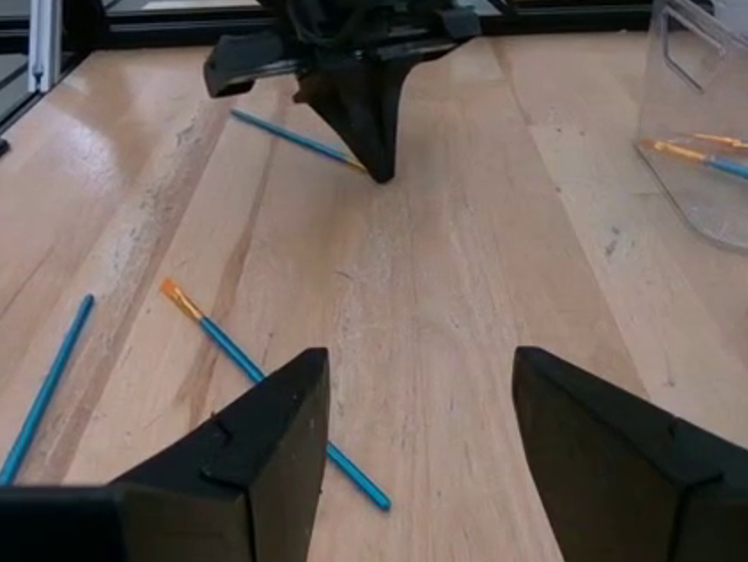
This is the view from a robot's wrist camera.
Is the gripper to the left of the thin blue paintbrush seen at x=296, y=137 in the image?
Nope.
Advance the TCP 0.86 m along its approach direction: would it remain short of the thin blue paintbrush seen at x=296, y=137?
Nope.
